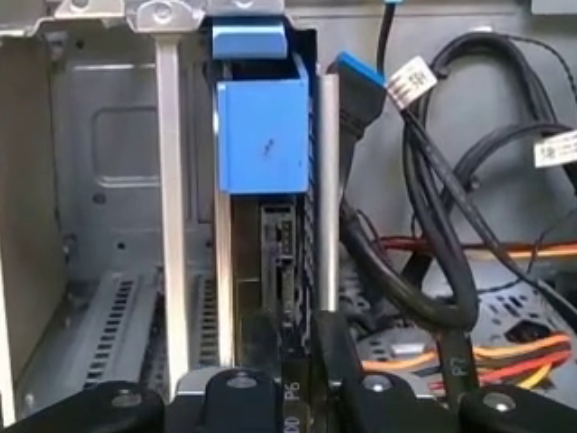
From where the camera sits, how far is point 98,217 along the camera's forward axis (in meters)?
0.32

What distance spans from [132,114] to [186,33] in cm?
16.2

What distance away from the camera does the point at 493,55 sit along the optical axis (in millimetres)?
323

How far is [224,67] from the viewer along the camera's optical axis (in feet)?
0.53

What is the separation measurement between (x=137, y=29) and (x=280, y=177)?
0.155ft

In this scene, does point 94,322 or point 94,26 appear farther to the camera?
point 94,322

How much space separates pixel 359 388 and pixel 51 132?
22.6 centimetres

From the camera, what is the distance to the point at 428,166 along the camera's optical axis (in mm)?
293

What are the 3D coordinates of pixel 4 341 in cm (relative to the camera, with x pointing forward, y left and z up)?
(16.3, 6.5, -2.9)

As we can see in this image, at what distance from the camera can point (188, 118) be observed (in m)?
0.17

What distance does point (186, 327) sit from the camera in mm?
180

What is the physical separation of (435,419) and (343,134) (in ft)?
0.50

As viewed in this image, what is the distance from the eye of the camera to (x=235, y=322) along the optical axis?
183mm

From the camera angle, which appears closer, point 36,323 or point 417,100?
point 36,323

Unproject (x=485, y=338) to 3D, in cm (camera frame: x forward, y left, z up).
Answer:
(30.8, -8.2, -5.0)

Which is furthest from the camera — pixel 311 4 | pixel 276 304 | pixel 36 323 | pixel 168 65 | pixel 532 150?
pixel 532 150

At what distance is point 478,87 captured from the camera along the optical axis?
32.6 cm

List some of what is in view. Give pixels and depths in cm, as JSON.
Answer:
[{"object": "metal drive cage", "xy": [100, 237], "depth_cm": 32.7}, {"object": "disk", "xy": [258, 130], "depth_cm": 16.4}]
